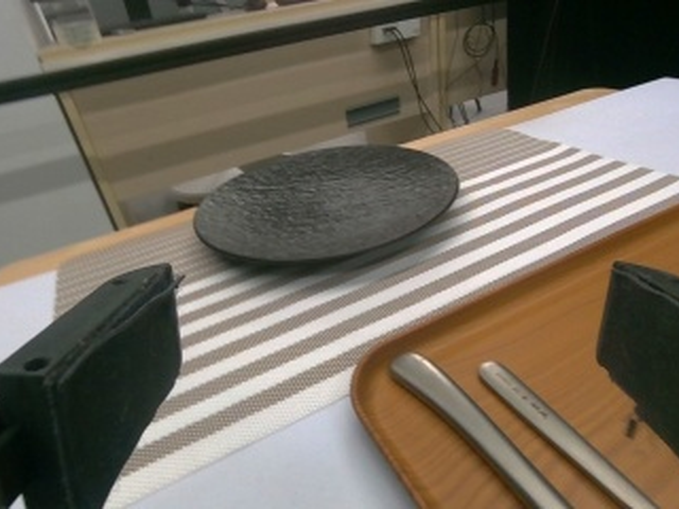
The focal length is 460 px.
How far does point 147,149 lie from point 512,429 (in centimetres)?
134.6

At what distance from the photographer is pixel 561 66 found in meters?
1.402

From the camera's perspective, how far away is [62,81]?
35.56 inches

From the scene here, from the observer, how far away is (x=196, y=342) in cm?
26.0

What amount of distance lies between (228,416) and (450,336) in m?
0.113

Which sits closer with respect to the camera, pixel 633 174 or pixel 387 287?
pixel 387 287

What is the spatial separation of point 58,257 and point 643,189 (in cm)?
49.4

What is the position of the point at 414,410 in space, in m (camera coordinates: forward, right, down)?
(0.195, 0.032, 0.066)

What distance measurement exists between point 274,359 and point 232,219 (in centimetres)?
15.7

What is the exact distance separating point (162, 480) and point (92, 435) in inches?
5.72

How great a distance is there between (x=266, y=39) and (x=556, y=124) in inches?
30.04

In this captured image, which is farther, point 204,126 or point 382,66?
point 382,66

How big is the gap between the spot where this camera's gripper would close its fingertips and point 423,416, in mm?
102

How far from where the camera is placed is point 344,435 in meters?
0.194

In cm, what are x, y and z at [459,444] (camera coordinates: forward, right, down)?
(17.9, 4.7, 7.4)

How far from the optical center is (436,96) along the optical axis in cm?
166.7

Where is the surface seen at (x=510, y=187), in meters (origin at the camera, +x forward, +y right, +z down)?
(0.375, 0.139, -0.055)

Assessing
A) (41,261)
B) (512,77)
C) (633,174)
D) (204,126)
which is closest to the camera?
(633,174)

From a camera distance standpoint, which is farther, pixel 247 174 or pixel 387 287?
pixel 247 174

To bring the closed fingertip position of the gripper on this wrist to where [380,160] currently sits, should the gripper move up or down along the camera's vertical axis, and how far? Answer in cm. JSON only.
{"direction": "up", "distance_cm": 9.4}

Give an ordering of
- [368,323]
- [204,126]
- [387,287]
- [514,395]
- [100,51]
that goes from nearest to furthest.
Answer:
[514,395] < [368,323] < [387,287] < [100,51] < [204,126]

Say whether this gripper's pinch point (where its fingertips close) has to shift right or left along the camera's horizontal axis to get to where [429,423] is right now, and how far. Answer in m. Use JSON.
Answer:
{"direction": "right", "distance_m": 0.028}

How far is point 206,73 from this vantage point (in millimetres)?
1299

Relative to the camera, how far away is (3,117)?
43.48 inches

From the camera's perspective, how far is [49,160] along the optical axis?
1.187m

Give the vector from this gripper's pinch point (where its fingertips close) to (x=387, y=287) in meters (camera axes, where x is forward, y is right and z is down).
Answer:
(0.167, 0.019, 0.013)

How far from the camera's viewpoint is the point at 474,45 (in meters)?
1.649
